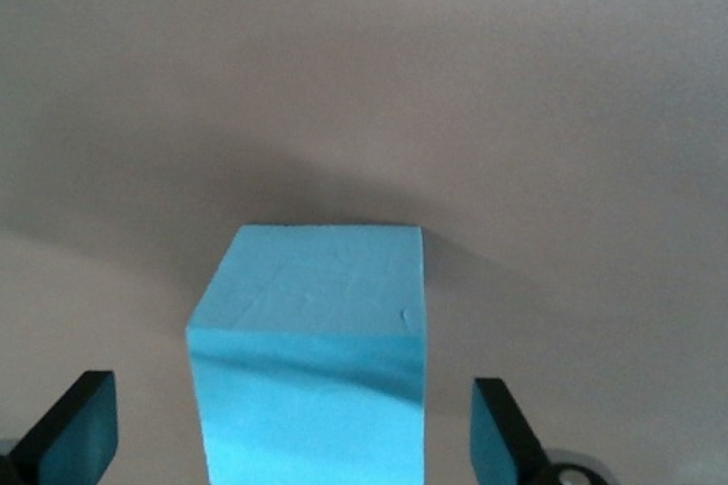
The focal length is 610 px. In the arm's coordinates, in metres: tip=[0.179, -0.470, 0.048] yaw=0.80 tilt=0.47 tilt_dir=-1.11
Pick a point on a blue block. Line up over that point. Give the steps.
Blue block: at (304, 334)
Spot straight below the gripper: (294, 406)
Offset right in the image ≈ 0.004 m
Offset up in the image ≈ 0.028 m
Image right, in the arm's axes = (cos(yaw), sin(yaw)) = (cos(0.80), sin(0.80)) = (0.697, 0.717)
Image up, in the arm's axes = (-sin(yaw), cos(yaw)) = (-0.717, 0.697)
Move = offset right × image right + offset up × image up = 0.004 × (0.697, 0.717) + 0.028 × (-0.717, 0.697) = (-0.017, 0.022) m
Goal = tip + move = (0.179, -0.470) + (-0.017, 0.022) = (0.162, -0.448) m
Distance to move = √((-0.017)² + 0.022²) = 0.028 m
Lined up to begin with (within 0.02 m)? 0.028 ≥ 0.02, so no
